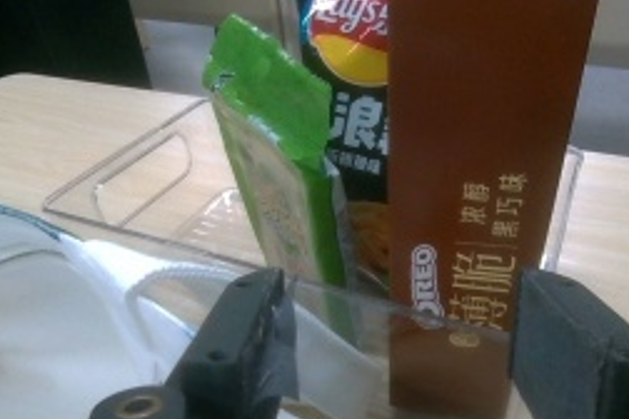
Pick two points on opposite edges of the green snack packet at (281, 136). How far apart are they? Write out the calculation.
True span ≈ 11.9 cm
Edges: (245, 21), (329, 283)
Span in pixels = √((329 - 245)² + (283 - 21)²) = 275 px
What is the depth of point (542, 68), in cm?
14.5
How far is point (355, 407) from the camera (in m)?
0.191
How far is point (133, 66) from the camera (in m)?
1.416
